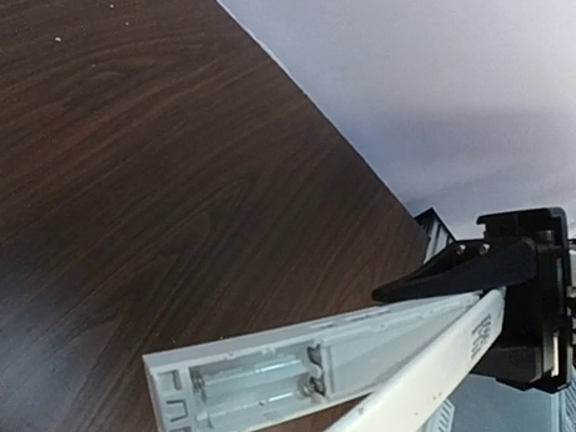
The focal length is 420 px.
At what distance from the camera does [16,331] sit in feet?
0.798

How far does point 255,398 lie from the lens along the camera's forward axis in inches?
5.14

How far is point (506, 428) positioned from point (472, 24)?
65.5 cm

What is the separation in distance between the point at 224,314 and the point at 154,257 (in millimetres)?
79

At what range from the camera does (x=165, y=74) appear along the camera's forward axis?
0.473 meters

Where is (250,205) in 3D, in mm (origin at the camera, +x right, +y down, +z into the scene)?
(-41, -12, 455)

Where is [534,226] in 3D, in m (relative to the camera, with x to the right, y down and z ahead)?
(0.125, 0.003, 0.189)

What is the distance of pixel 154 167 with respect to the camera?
1.299ft

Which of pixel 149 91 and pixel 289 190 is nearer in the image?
pixel 149 91

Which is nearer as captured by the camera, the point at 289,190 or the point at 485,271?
the point at 485,271

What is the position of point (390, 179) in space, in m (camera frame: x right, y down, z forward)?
(0.186, -0.068, 0.750)

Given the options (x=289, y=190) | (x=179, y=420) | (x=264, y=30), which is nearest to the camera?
(x=179, y=420)

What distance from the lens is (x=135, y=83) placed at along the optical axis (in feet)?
1.424

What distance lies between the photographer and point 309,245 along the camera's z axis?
485 mm

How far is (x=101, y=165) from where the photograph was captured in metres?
0.356

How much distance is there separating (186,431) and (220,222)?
1.012 feet

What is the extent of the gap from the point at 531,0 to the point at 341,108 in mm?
366

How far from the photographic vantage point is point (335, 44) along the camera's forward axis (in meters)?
0.660

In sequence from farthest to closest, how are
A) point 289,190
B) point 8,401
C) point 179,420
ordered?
point 289,190 > point 8,401 > point 179,420

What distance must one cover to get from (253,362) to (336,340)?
31 millimetres

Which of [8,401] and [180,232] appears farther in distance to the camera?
[180,232]

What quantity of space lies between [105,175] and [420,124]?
0.514 metres

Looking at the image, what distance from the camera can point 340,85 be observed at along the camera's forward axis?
69.4 centimetres
